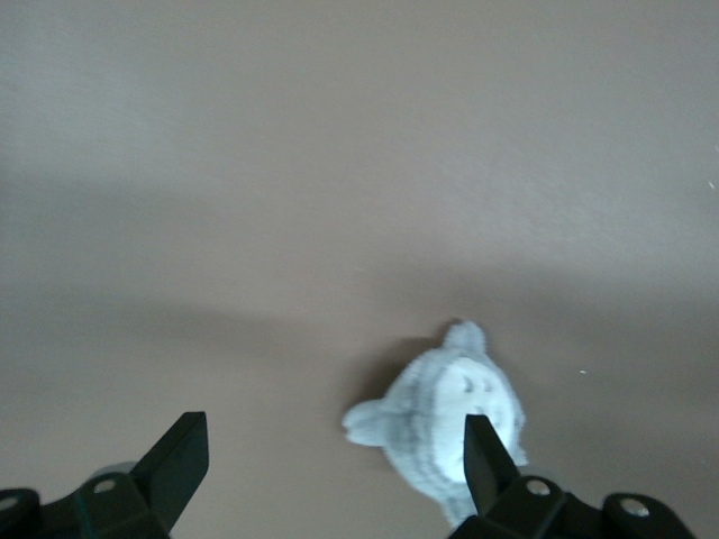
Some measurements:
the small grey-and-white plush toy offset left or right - Right: 2.4 inches.
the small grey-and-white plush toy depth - 9.8 inches.
